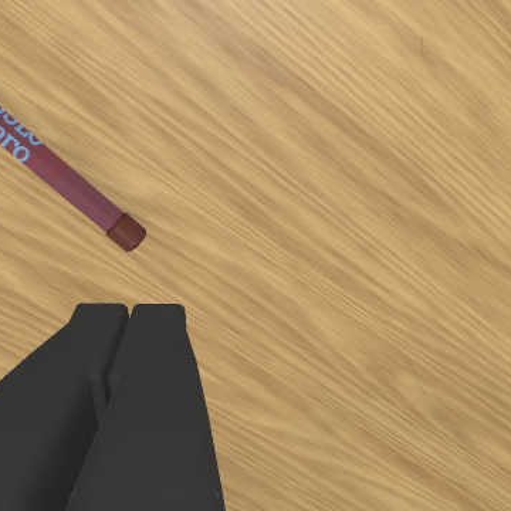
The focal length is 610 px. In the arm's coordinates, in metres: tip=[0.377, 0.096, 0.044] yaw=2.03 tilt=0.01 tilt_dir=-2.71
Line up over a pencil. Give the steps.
Pencil: pixel (0, 125)
Spot straight below the gripper: (185, 175)
Error right in the picture ≈ -0.047 m
Error up in the picture ≈ 0.018 m
Picture right, in the arm's axes = (cos(yaw), sin(yaw)) = (cos(2.03), sin(2.03)) = (-0.443, 0.896)
Picture up, in the arm's axes = (-sin(yaw), cos(yaw)) = (-0.896, -0.443)
Move = error right · picture right + error up · picture up = -0.047 · (-0.443, 0.896) + 0.018 · (-0.896, -0.443) = (0.005, -0.050) m
Target = tip + move = (0.377, 0.096) + (0.005, -0.050) = (0.382, 0.046) m
Length of the move = √(0.005² + (-0.050)²) = 0.050 m
Lined up before the move (within 0.02 m)? 0.050 ≥ 0.02, so no
